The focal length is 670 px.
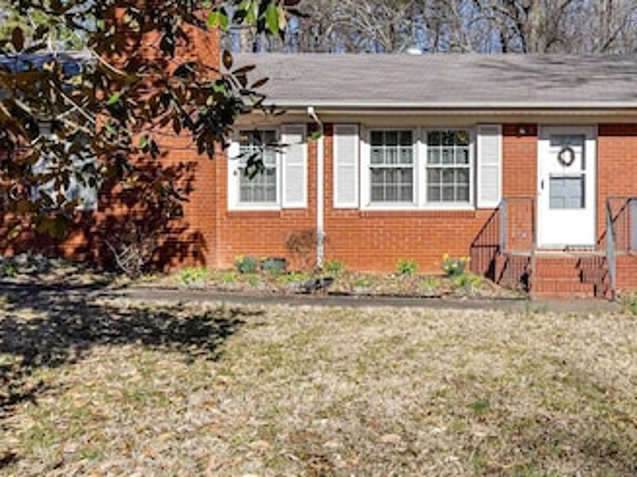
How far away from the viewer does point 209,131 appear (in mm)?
4278

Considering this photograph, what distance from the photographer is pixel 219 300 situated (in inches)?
365

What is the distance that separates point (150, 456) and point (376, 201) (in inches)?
271

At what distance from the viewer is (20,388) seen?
5.99 m

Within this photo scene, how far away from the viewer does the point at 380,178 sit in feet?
35.5

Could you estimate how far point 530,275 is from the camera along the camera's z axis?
920 centimetres

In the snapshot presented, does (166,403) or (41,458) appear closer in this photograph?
(41,458)

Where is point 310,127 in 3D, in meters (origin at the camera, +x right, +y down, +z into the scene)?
(-0.10, -1.83, 10.87)

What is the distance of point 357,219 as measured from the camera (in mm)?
10842

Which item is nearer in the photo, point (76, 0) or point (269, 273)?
point (76, 0)

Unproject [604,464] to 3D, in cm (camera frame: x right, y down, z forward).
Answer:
(178, 140, 411)

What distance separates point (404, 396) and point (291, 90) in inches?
267

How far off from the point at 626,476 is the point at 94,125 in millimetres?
3737

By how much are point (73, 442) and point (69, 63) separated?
247 cm

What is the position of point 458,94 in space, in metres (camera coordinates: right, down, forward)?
(2.26, -2.32, 10.37)

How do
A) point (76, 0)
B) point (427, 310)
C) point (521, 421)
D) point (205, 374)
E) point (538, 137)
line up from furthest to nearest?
point (538, 137) → point (427, 310) → point (205, 374) → point (521, 421) → point (76, 0)

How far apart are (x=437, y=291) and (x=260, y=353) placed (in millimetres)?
3502

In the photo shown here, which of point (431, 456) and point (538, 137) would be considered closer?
point (431, 456)

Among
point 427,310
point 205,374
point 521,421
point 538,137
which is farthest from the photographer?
point 538,137

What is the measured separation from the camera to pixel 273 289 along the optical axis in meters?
9.82

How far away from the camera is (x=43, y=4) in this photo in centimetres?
393

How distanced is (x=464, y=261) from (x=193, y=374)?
5.53 metres

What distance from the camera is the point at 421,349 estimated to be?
676 cm
